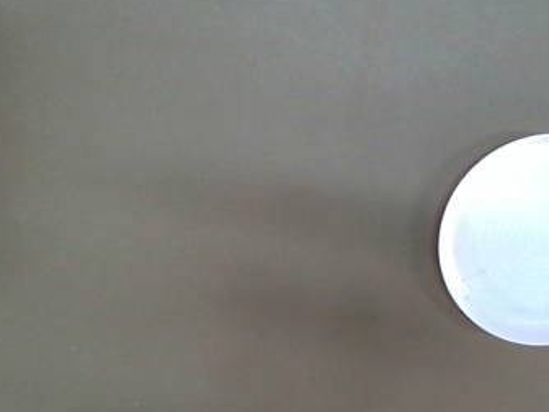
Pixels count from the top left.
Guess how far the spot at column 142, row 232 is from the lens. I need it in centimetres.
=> 57.2 centimetres.
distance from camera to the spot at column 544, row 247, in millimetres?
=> 526 millimetres.
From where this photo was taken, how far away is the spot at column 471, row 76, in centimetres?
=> 51.2 centimetres.
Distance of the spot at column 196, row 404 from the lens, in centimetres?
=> 59.6 centimetres.
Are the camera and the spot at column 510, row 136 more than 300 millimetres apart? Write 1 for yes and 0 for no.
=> 1
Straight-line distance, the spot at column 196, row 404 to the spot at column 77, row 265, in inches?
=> 6.6 inches.
